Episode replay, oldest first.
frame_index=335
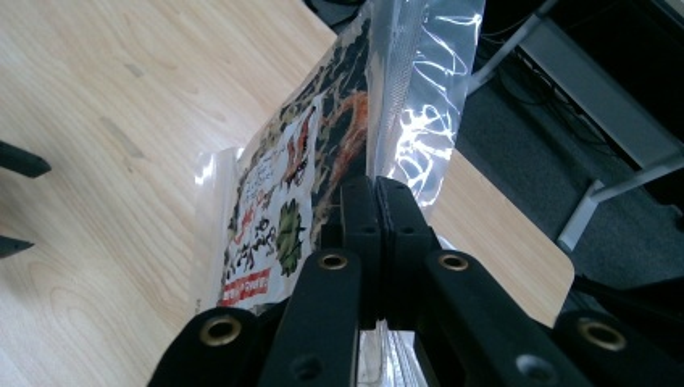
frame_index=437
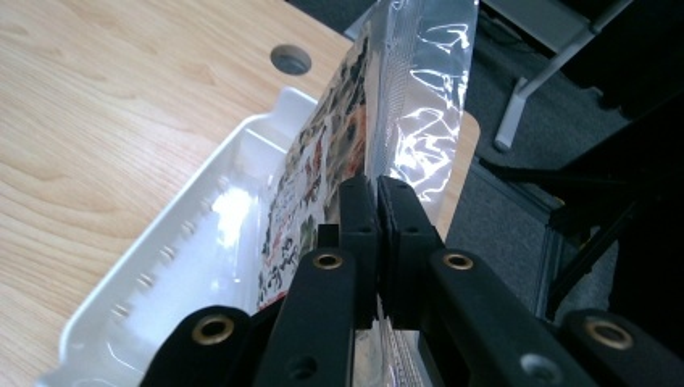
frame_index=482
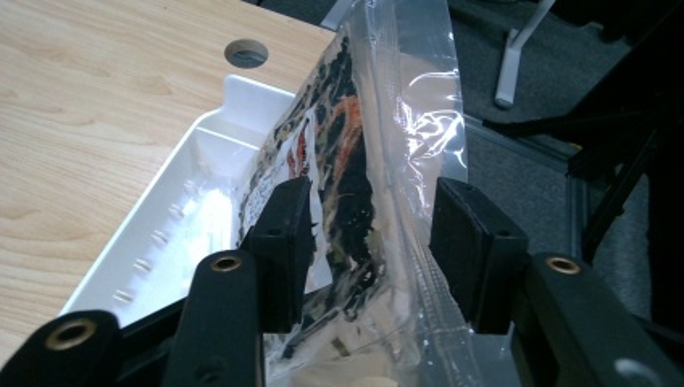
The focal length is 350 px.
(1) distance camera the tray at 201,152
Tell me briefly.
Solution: Somewhere near 30.0 centimeters.
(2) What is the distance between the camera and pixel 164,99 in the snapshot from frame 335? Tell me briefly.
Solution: Looks like 39.8 centimeters.
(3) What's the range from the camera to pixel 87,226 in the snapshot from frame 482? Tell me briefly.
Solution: 28.8 centimeters or so.
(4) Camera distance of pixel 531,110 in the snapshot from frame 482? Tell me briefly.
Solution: Depth: 133.8 centimeters.
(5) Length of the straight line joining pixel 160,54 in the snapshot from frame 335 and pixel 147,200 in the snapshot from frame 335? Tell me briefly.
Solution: Looks like 19.3 centimeters.
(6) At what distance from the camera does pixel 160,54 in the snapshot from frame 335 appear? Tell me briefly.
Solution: Looks like 42.0 centimeters.
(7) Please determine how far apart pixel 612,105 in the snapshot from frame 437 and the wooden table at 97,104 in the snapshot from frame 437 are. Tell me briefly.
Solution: Approximately 212.2 centimeters.
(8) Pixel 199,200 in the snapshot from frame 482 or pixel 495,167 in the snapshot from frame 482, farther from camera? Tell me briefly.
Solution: Pixel 495,167 in the snapshot from frame 482, I'd say.
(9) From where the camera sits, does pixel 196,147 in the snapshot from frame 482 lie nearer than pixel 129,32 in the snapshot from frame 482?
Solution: Yes.
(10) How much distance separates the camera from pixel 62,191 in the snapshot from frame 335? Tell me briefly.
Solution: Close to 32.4 centimeters.
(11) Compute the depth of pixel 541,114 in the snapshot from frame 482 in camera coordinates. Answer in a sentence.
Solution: The camera is 134.1 centimeters from pixel 541,114 in the snapshot from frame 482.
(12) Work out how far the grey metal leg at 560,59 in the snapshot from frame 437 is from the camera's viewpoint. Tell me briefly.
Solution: Around 134.9 centimeters.
